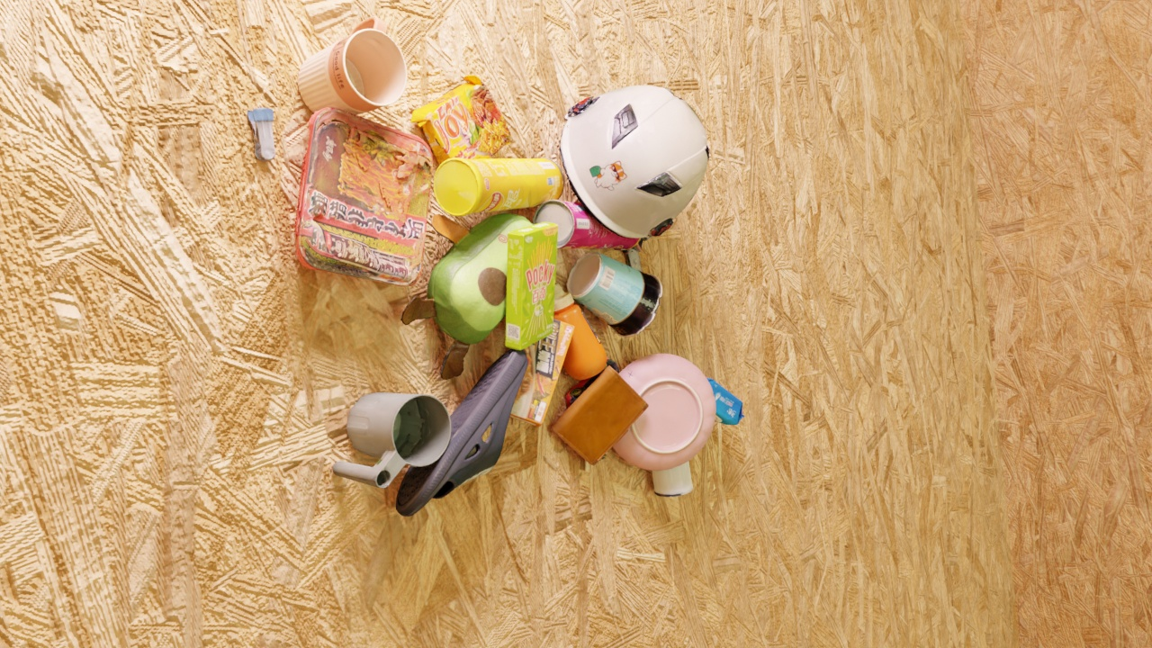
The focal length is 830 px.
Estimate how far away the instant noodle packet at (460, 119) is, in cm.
110.0
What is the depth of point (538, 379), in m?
1.157
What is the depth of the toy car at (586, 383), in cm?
128.3
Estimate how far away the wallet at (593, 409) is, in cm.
125.9
